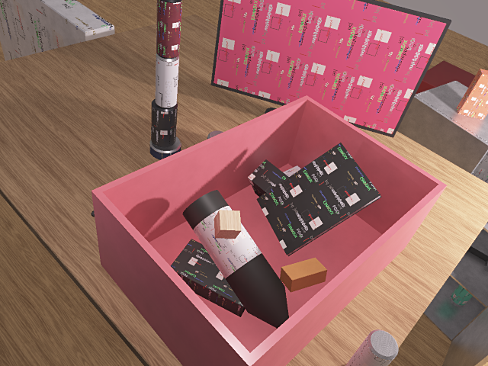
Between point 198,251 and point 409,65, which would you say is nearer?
point 198,251

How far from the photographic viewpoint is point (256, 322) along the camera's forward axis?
2.776ft

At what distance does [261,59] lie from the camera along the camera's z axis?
47.90 inches

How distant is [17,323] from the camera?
5.214 feet

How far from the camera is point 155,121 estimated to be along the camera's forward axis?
3.543 feet

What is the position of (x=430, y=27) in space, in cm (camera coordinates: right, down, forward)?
(45.8, -38.3, 104.2)

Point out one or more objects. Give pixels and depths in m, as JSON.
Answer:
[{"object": "bottle", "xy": [239, 262], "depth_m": 0.798}, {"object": "can", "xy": [166, 81], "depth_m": 1.003}]

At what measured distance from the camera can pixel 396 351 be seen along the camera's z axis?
705mm

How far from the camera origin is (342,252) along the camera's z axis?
1.013 m

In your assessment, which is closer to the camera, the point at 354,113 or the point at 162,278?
the point at 162,278

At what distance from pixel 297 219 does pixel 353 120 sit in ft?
1.530

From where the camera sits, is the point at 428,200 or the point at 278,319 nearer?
the point at 278,319

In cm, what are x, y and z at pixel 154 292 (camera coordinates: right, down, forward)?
(-15.1, 18.5, 71.5)

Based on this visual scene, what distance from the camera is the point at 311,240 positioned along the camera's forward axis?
916 millimetres

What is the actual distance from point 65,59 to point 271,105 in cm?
71.4

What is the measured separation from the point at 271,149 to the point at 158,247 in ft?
1.256

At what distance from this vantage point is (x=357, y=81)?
1.180 meters

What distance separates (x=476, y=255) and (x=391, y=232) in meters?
1.269
